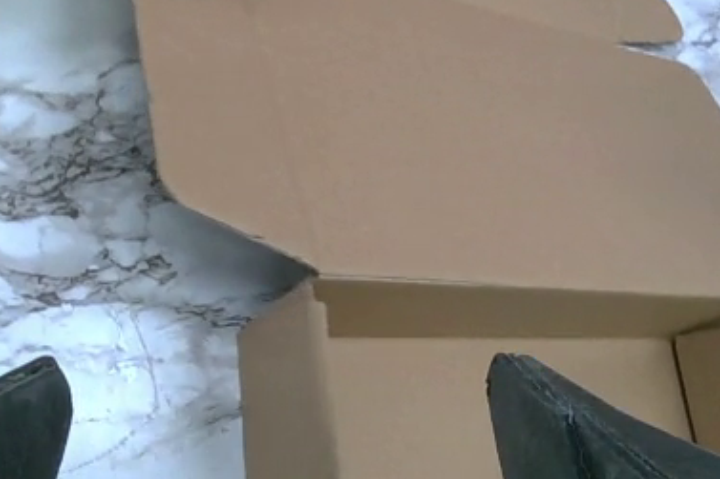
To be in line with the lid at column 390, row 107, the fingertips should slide 4 centimeters right.
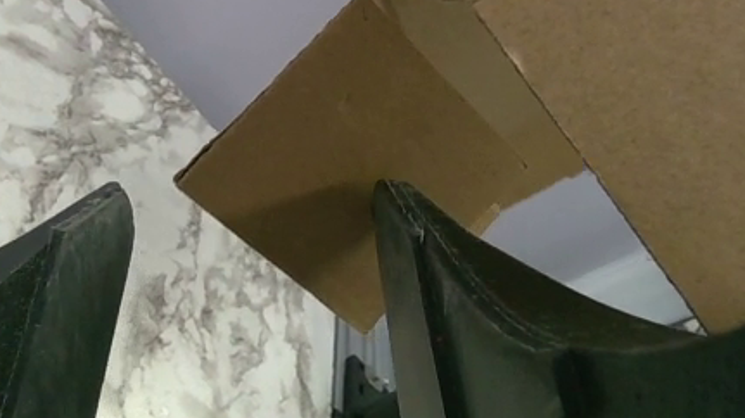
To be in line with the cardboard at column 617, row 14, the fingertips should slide 5 centimeters right.
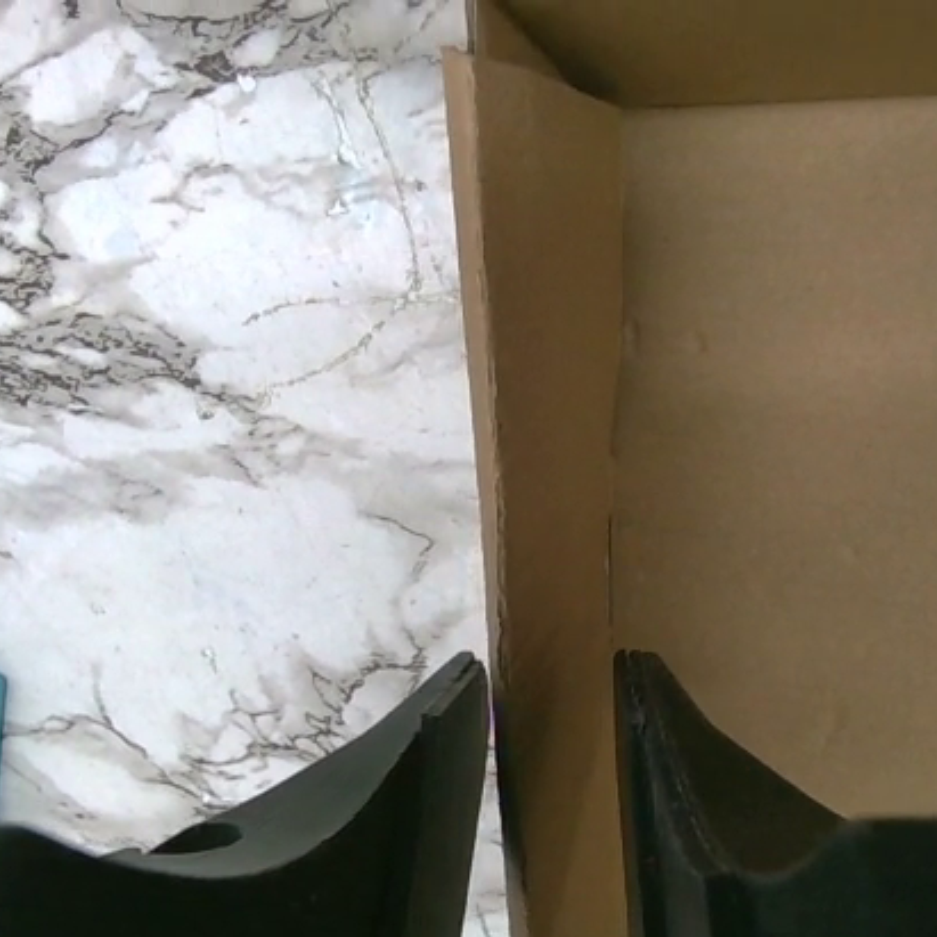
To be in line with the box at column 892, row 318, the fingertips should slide 6 centimeters right.
